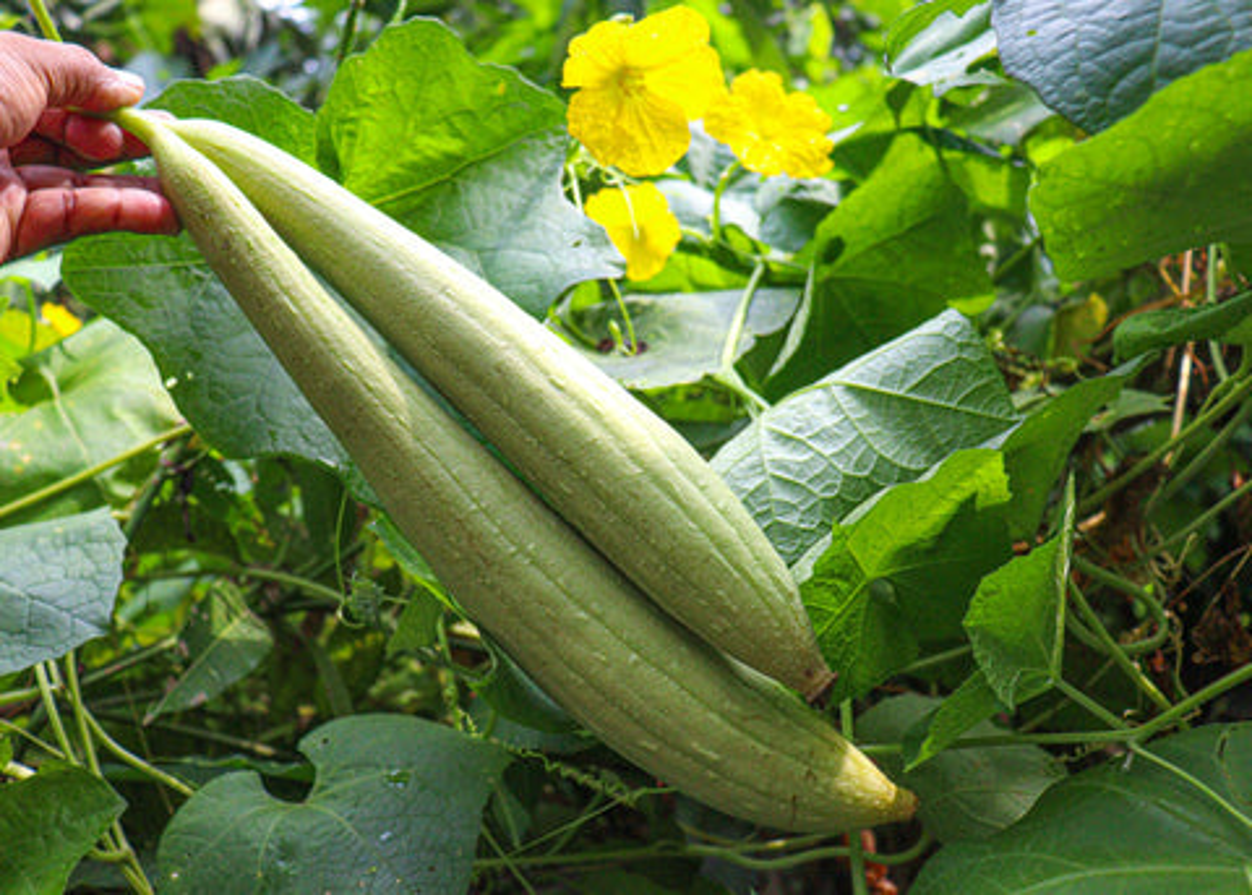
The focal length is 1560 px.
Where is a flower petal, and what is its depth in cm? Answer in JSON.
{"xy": [629, 129], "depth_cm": 62.2}
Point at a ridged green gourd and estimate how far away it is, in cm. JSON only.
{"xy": [525, 549], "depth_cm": 47.8}
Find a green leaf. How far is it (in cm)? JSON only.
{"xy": [867, 431], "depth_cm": 56.1}
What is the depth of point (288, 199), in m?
0.502
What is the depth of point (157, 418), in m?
0.725
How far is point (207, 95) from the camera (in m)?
0.608
